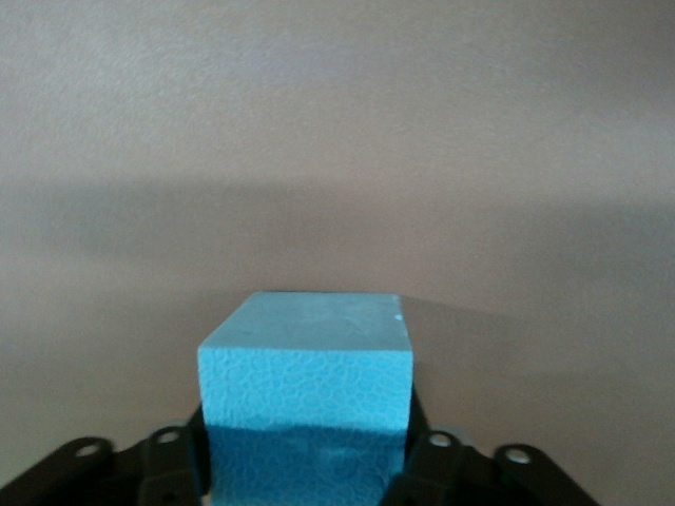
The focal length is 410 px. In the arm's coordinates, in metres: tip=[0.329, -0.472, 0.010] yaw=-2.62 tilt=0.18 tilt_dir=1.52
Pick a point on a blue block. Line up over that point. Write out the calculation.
Blue block: at (306, 373)
Spot straight below the gripper: (315, 411)
Gap right in the image ≈ 0.006 m (measured parallel to the ground, though from here the point appears left of the landing spot)
Gap up in the image ≈ 0.042 m
Image right, in the arm's axes = (cos(yaw), sin(yaw)) = (cos(-2.62), sin(-2.62)) = (-0.867, -0.498)
Image up, in the arm's axes = (-sin(yaw), cos(yaw)) = (0.498, -0.867)
Move = gap right * image right + gap up * image up = 0.006 * (-0.867, -0.498) + 0.042 * (0.498, -0.867) = (0.016, -0.039) m
Target = tip + move = (0.329, -0.472) + (0.016, -0.039) = (0.345, -0.511) m
Length of the move = sqrt(0.016^2 + (-0.039)^2) = 0.042 m
Already lined up (within 0.02 m)? 0.042 >= 0.02, so no
